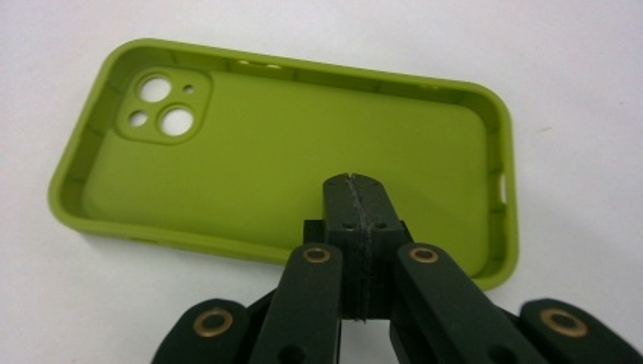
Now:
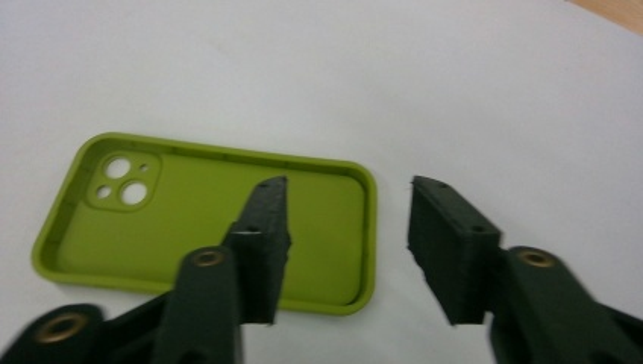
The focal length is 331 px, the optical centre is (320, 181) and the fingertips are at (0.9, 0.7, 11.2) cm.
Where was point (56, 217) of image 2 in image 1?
[78, 149]
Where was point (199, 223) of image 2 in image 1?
[263, 163]
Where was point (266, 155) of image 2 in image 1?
[350, 72]
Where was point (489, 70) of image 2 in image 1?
out of view
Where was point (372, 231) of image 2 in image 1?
[507, 178]
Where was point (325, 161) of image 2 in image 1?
[433, 83]
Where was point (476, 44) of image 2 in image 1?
out of view
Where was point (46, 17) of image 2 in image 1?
out of view
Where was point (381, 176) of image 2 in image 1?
[513, 102]
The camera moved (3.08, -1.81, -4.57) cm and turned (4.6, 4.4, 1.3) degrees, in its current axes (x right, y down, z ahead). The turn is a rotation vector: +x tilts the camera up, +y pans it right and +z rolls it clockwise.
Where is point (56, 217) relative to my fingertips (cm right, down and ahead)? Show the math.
Match in image 1: (78, 149)
Lens distortion: small
With the camera's turn undone = (78, 149) rotated by (-4.6, -4.4, -1.3) degrees = (37, 181)
Parallax in y = 181 - 217 = -36 px
Pixels from centre = 181 - 181 = 0 px
Depth = (focal length * move down - pixels from centre * move ahead) / parallax = (331 * (-1.81) - 0 * (-4.57)) / (-36) = (-599.11 - 0) / (-36) = -599.11 / (-36) = 16.6 cm
Right of the camera ~ -13.4 cm
Down from the camera ~ 1.8 cm
Offset = (right, down, depth) - fingertips = (-13.4, 1.8, 16.6) - (0.9, 0.7, 11.2) = (-14.3, 1.1, 5.4) cm
Between the fingers? no
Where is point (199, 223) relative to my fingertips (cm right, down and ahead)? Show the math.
Match in image 1: (263, 163)
Lens distortion: small
With the camera's turn undone = (263, 163) rotated by (-4.6, -4.4, -1.3) degrees = (236, 191)
Parallax in x = 236 - 199 = 37 px
Pixels from centre = 236 - 320 = -84 px
Depth = (focal length * move right - pixels from centre * move ahead) / parallax = (331 * 3.08 - (-84) * (-4.57)) / 37 = (1019.48 - 383.88) / 37 = 635.6 / 37 = 17.2 cm
Right of the camera = (x - centre x) * depth / focal length = (199 - 320) * 17.2 / 331 = -6.3 cm
Down from the camera = (y - centre y) * depth / focal length = (223 - 181) * 17.2 / 331 = 2.2 cm
Offset = (right, down, depth) - fingertips = (-6.3, 2.2, 17.2) - (0.9, 0.7, 11.2) = (-7.2, 1.5, 6.0) cm
Between the fingers? no
